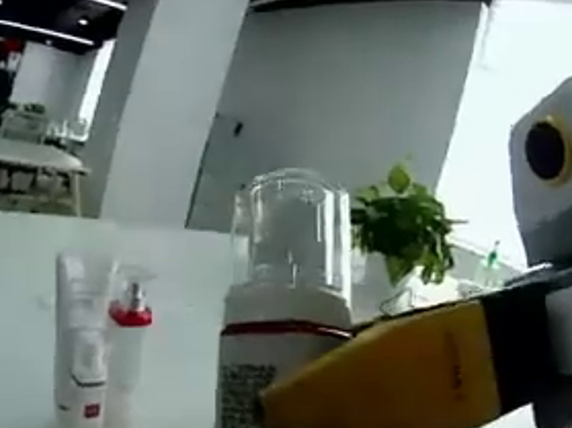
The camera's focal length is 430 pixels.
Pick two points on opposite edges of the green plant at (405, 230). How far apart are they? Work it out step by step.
Real size ~ 35.2 cm
Edge pixels: (365, 188), (446, 273)
Size in pixels = sqrt((446 - 365)**2 + (273 - 188)**2) = 117 px
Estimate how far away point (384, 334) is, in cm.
8.2
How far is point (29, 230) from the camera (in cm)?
92.7
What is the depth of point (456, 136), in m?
2.486
